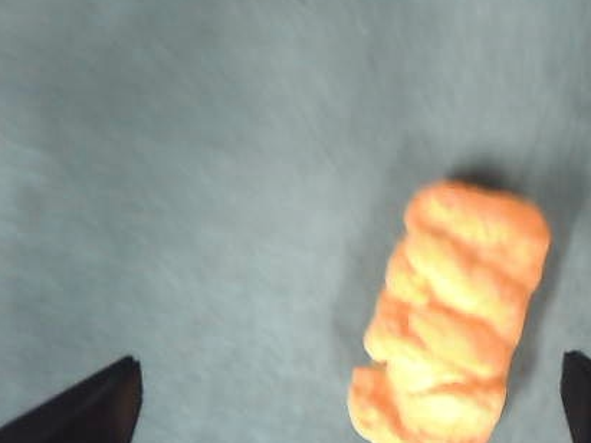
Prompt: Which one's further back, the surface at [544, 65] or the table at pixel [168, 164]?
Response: table at pixel [168, 164]

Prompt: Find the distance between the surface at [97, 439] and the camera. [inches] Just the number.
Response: 4.2

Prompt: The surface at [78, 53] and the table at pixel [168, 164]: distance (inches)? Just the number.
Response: 3.2

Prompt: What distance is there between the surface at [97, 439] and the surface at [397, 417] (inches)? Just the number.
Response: 5.9

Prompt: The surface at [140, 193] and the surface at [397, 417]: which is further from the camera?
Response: surface at [140, 193]

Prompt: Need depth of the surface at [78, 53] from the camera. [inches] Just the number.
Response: 13.7

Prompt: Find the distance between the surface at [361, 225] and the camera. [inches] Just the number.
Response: 11.3

